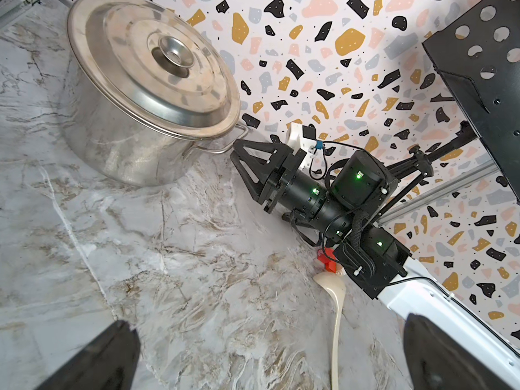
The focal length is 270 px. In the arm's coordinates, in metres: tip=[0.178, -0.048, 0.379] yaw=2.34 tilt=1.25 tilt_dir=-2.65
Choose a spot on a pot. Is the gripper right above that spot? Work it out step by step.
Pot: pixel (149, 99)
Where the gripper would land: (64, 388)
Error right in the picture ≈ -0.048 m (measured parallel to the ground, though from here the point appears right of the landing spot)
Error up in the picture ≈ 0.282 m
Picture right, in the arm's axes = (cos(yaw), sin(yaw)) = (cos(2.34), sin(2.34)) = (-0.696, 0.718)
Picture up, in the arm's axes = (-sin(yaw), cos(yaw)) = (-0.718, -0.696)
Move = error right × picture right + error up × picture up = -0.048 × (-0.696, 0.718) + 0.282 × (-0.718, -0.696) = (-0.169, -0.231) m
Goal = tip + move = (0.178, -0.048) + (-0.169, -0.231) = (0.009, -0.279) m
Length of the move = √((-0.169)² + (-0.231)²) = 0.286 m
Lined up (within 0.02 m)? 0.286 ≥ 0.02, so no
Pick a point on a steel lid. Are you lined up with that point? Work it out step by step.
Steel lid: pixel (149, 62)
Where the gripper would land: (64, 388)
Error right in the picture ≈ -0.067 m (measured parallel to the ground, though from here the point appears right of the landing spot)
Error up in the picture ≈ 0.338 m
Picture right, in the arm's axes = (cos(yaw), sin(yaw)) = (cos(2.34), sin(2.34)) = (-0.696, 0.718)
Picture up, in the arm's axes = (-sin(yaw), cos(yaw)) = (-0.718, -0.696)
Move = error right × picture right + error up × picture up = -0.067 × (-0.696, 0.718) + 0.338 × (-0.718, -0.696) = (-0.196, -0.283) m
Goal = tip + move = (0.178, -0.048) + (-0.196, -0.283) = (-0.018, -0.331) m
Length of the move = √((-0.196)² + (-0.283)²) = 0.344 m
Lined up (within 0.02 m)? 0.344 ≥ 0.02, so no
